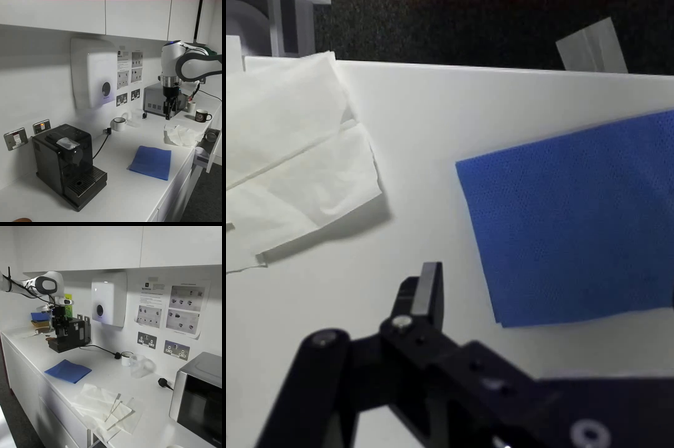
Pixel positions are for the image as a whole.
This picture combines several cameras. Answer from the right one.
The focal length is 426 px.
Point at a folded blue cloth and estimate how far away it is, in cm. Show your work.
Pixel: (597, 211)
Endpoints: (589, 129), (628, 311)
Apparent span = √((628 - 589)² + (311 - 129)²) = 186 px
True span ≈ 19.1 cm
Distance from the camera = focal length · true span / apparent span = 426 · 19.1 / 186 = 43.7 cm
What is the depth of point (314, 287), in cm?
51.2
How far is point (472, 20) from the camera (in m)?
1.231
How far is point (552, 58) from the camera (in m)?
1.221
